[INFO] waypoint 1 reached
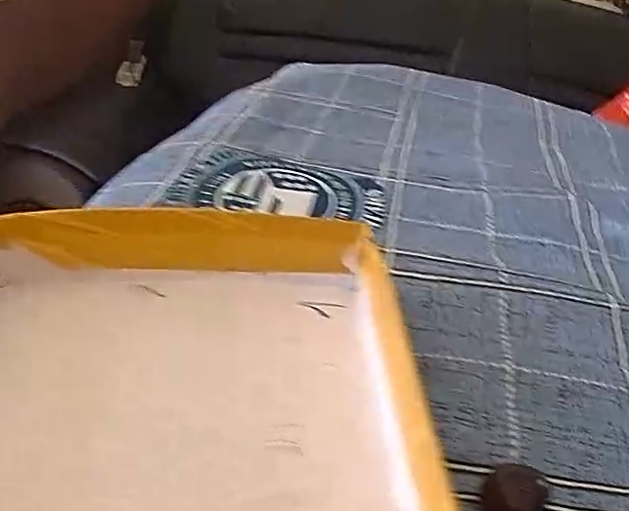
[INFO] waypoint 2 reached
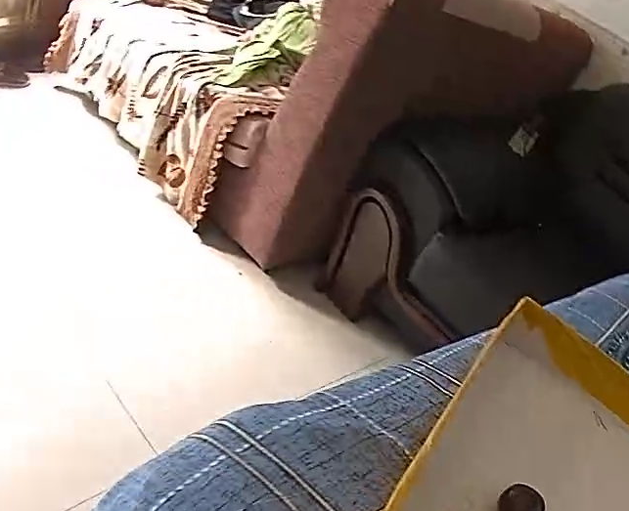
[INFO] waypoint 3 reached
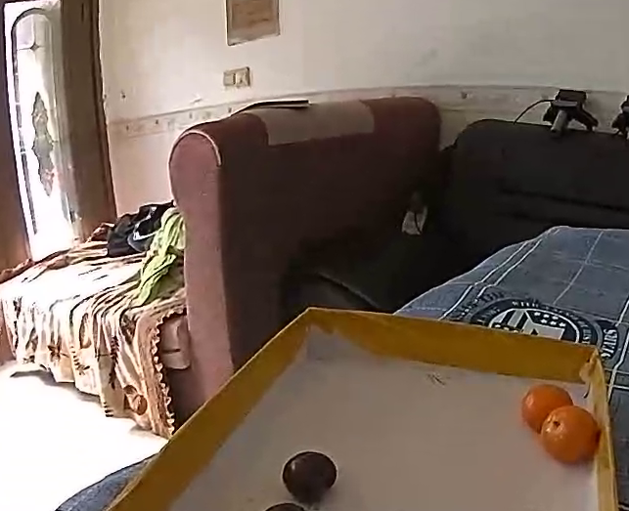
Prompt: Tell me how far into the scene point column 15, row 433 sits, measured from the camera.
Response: Point column 15, row 433 appears at a camera distance of 196.3 centimetres.

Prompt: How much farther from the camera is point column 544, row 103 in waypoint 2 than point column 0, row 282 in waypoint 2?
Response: The offset in depth of point column 544, row 103 in waypoint 2 relative to point column 0, row 282 in waypoint 2 is 37.9 centimetres.

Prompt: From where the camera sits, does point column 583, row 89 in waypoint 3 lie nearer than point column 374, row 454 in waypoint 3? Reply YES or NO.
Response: NO

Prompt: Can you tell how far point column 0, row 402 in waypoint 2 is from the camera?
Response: The scene depth at point column 0, row 402 in waypoint 2 is 112.7 centimetres.

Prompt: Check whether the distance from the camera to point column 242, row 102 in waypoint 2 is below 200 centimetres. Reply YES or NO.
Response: YES

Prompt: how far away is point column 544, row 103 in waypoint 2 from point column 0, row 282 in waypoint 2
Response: The estimated distance from point column 544, row 103 in waypoint 2 to point column 0, row 282 in waypoint 2 is 164.1 centimetres.

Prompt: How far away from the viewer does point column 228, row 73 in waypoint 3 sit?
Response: From where the picture was taken, point column 228, row 73 in waypoint 3 is about 272.3 centimetres away.

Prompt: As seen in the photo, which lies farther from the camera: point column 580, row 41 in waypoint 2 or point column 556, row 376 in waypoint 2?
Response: Between point column 580, row 41 in waypoint 2 and point column 556, row 376 in waypoint 2, the object deeper in the scene is point column 580, row 41 in waypoint 2.

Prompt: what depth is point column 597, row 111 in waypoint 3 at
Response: Point column 597, row 111 in waypoint 3 lies at roughly 173.8 centimetres from the camera.

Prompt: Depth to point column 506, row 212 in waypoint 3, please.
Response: The distance from the camera to point column 506, row 212 in waypoint 3 comes out to 170.4 centimetres.

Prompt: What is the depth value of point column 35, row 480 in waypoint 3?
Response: The distance from the camera to point column 35, row 480 in waypoint 3 comes out to 166.5 centimetres.

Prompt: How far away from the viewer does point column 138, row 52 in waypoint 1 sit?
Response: Point column 138, row 52 in waypoint 1 has a depth from the camera of 160.1 centimetres.

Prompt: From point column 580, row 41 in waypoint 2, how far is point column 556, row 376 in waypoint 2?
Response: Taking depth into account, point column 580, row 41 in waypoint 2 and point column 556, row 376 in waypoint 2 are 170.0 centimetres apart.

